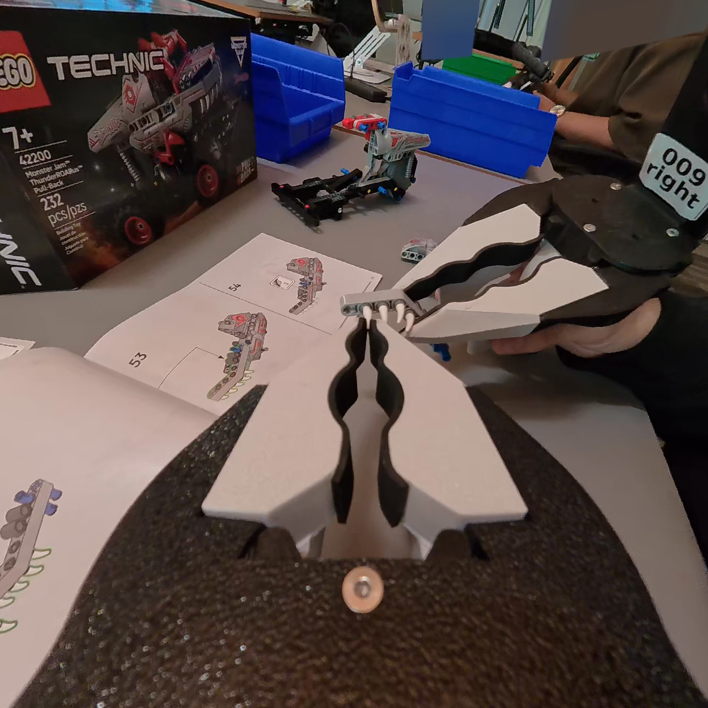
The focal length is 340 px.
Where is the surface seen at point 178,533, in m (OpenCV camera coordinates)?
(-0.031, 0.032, 0.061)

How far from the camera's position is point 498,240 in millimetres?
174

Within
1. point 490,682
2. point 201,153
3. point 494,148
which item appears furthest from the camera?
point 494,148

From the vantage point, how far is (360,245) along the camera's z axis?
13.83 inches

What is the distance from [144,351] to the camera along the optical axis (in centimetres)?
21.1

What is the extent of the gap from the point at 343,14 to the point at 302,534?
462.5cm

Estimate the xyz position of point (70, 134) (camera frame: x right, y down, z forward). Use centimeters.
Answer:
(-16.7, -13.0, 20.8)

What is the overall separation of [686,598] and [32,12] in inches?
17.29

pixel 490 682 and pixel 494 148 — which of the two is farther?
pixel 494 148

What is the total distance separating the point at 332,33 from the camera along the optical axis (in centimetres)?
341.9

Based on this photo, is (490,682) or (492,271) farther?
(492,271)

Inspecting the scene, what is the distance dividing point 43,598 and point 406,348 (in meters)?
0.15

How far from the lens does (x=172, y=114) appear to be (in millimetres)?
273

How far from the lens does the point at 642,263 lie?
0.16m

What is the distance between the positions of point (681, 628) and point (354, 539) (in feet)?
0.53

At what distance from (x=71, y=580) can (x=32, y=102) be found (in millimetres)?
234

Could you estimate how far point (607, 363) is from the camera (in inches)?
9.34

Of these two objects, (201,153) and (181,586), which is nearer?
(181,586)

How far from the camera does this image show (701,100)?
13.6cm

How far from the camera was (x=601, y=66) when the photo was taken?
1084mm

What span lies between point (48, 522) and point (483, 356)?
264mm

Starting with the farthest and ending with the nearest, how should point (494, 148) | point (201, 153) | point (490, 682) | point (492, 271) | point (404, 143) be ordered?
1. point (494, 148)
2. point (404, 143)
3. point (201, 153)
4. point (492, 271)
5. point (490, 682)

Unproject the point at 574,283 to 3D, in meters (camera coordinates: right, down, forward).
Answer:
(0.107, -0.034, 0.159)
